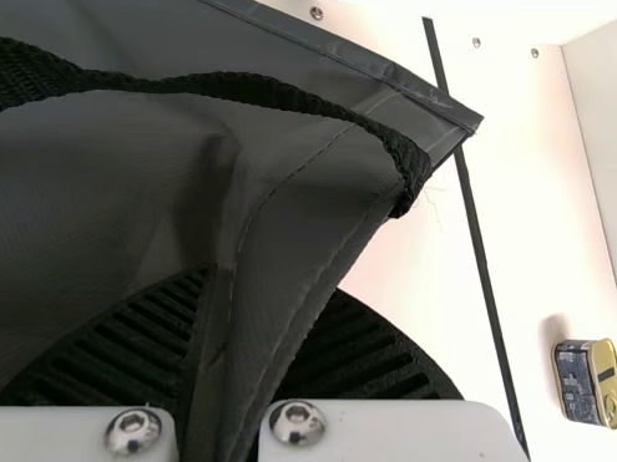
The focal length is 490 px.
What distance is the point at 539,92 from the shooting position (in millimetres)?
692

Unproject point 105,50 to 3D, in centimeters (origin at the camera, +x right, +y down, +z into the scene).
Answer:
(-12.9, -11.5, 30.0)

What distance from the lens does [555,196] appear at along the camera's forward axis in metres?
0.671

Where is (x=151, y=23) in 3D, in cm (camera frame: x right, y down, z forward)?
(-10.7, -14.1, 32.4)

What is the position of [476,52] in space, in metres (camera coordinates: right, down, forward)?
(0.209, -0.222, 0.619)

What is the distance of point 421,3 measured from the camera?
0.541 metres

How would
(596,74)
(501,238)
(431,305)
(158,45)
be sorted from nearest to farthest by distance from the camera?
1. (158,45)
2. (431,305)
3. (501,238)
4. (596,74)

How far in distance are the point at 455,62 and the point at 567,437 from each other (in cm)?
46.7

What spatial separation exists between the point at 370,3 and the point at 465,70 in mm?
156

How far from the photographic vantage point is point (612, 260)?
0.729 meters

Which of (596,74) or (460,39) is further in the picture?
(596,74)

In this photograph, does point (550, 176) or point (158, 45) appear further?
point (550, 176)

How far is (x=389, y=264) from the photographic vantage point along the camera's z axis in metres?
0.472

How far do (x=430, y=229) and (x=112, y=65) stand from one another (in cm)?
34.5

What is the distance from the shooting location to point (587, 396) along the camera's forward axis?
576mm

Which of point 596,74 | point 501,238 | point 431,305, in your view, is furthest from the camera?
point 596,74

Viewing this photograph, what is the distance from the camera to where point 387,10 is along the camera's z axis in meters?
0.534

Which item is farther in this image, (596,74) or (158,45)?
(596,74)

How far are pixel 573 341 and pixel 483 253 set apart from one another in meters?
0.176

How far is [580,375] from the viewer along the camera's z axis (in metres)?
0.580

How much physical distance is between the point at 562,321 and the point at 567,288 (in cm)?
4.8

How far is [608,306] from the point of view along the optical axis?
70.3 centimetres

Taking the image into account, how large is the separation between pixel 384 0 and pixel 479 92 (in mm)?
173
